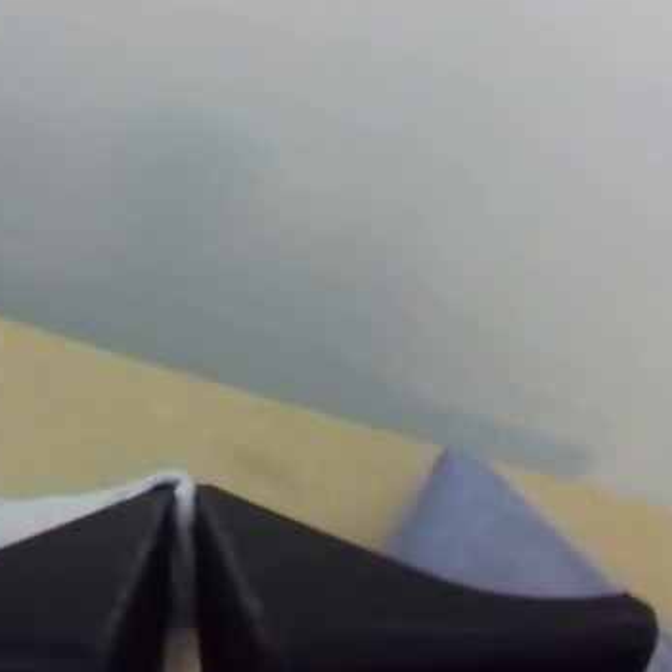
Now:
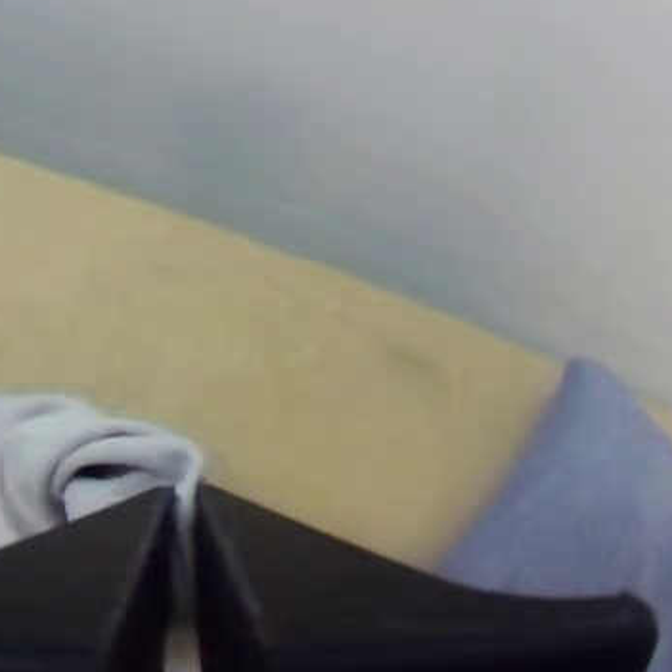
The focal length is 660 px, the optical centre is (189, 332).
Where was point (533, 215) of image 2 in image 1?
[420, 277]
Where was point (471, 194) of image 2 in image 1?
[351, 260]
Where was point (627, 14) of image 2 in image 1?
[512, 59]
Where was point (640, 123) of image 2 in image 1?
[532, 173]
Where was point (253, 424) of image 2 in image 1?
hidden
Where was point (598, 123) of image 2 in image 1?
[485, 177]
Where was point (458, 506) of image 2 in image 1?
hidden
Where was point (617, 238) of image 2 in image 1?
[515, 293]
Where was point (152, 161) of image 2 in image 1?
[21, 244]
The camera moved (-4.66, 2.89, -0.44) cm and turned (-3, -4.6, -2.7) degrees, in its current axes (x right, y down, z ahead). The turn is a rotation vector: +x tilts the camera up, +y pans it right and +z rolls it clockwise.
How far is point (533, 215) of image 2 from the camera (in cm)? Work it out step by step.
In image 1: (420, 277)
Lens distortion: too large to triangulate
Depth ≈ 38.2 cm
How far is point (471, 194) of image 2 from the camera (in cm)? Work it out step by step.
In image 1: (351, 260)
Lens distortion: too large to triangulate
Depth ≈ 38.3 cm
